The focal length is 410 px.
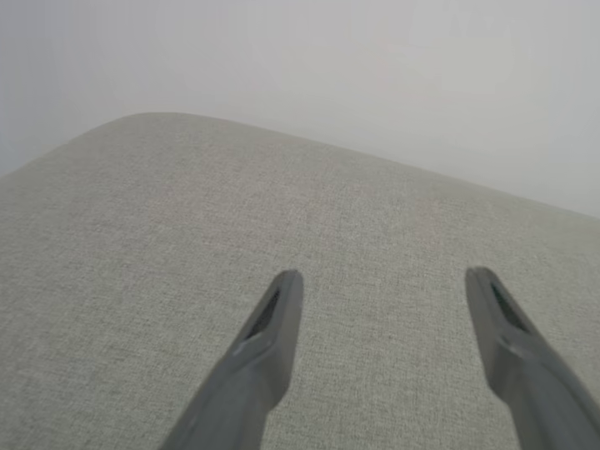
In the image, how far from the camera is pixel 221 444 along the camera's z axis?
0.065 m

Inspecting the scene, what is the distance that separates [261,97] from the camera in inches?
25.19

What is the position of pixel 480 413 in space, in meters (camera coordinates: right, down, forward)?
(0.097, 0.104, 0.210)

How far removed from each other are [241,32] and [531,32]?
0.403m

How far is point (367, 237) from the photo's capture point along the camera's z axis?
0.323 meters

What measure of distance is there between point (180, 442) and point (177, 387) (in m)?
0.164

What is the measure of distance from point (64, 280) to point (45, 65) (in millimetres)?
555

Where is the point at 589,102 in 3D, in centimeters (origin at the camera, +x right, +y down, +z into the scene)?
(42.5, -18.5, 53.0)

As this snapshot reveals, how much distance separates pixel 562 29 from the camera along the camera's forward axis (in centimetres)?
48.9

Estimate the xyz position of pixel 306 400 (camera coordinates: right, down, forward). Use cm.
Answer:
(0.3, 8.9, 21.4)

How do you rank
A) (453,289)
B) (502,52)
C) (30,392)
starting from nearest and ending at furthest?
(30,392) → (453,289) → (502,52)

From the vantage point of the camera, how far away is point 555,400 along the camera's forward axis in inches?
2.29

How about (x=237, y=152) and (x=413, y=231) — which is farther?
(x=237, y=152)

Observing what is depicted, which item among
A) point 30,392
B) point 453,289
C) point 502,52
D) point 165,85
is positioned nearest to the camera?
point 30,392

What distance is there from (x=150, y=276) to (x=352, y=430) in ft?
0.501

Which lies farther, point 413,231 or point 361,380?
point 413,231

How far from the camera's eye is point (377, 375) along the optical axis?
226 mm

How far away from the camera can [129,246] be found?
296 millimetres

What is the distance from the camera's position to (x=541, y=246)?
0.336 m

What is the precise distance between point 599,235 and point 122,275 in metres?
0.417

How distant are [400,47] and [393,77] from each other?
4.2 cm

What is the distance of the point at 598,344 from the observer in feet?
0.816

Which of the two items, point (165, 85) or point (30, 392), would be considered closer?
point (30, 392)
